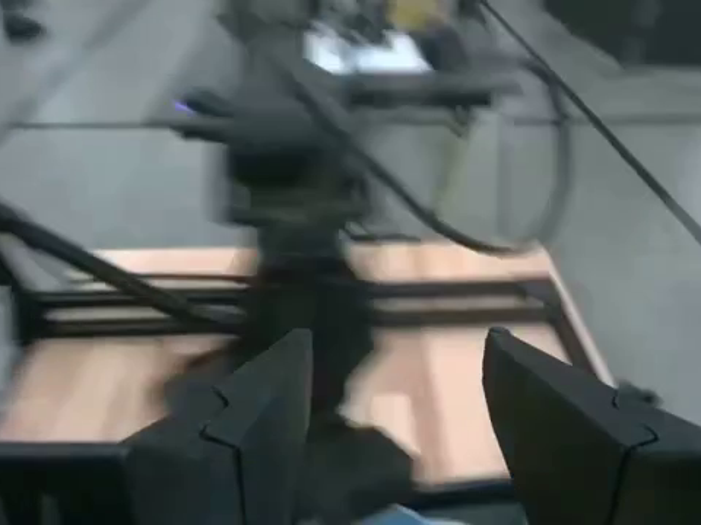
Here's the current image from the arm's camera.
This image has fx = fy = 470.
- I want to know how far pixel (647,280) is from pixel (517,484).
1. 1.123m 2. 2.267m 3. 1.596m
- 2
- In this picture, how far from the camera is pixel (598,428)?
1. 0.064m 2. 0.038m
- 1
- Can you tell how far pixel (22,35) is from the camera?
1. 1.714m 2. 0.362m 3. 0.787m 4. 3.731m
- 4
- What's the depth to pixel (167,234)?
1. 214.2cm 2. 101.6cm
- 1
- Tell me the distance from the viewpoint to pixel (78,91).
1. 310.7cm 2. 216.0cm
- 1
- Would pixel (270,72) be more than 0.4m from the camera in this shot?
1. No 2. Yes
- 1
